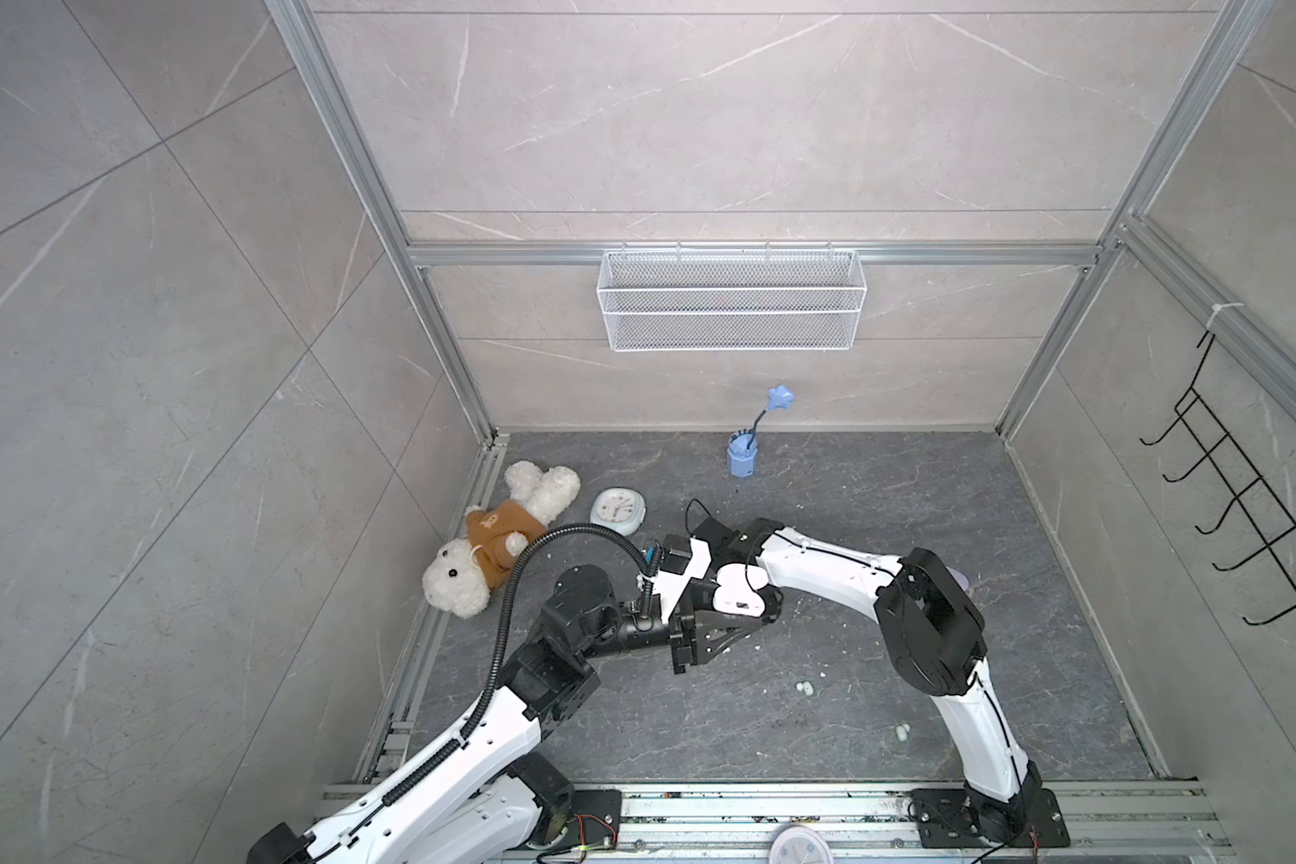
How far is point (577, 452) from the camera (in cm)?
119.5
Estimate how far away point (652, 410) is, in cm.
123.7
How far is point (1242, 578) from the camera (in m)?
0.723
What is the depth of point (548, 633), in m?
0.570
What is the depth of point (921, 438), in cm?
123.2
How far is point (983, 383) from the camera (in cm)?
117.9
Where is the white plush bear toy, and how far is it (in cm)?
(541, 496), 97.9 cm
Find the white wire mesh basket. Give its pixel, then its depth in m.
(805, 307), 0.899 m
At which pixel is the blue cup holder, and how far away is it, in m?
(742, 452), 1.094 m
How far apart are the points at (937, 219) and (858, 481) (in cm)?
50.4
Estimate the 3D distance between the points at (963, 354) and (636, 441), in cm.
71.9
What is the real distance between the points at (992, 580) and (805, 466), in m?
0.419
